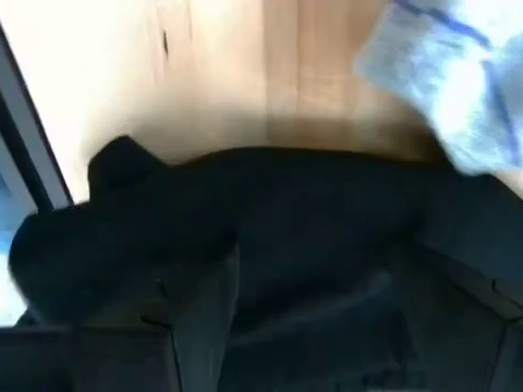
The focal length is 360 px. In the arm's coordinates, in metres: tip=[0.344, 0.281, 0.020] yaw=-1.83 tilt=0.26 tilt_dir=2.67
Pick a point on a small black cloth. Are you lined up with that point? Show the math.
Small black cloth: at (291, 228)
Going straight down, the gripper lands at: (324, 249)
Gap right in the image ≈ -0.011 m
Gap up in the image ≈ 0.006 m
Image right, in the arm's axes = (cos(yaw), sin(yaw)) = (cos(-1.83), sin(-1.83)) = (-0.256, -0.967)
Image up, in the arm's axes = (-sin(yaw), cos(yaw)) = (0.967, -0.256)
Move = gap right * image right + gap up * image up = -0.011 * (-0.256, -0.967) + 0.006 * (0.967, -0.256) = (0.009, 0.009) m
Target = tip + move = (0.344, 0.281) + (0.009, 0.009) = (0.353, 0.290) m
Length of the move = sqrt(0.009^2 + 0.009^2) = 0.013 m
Lined up (within 0.02 m)? 0.013 < 0.02, so yes
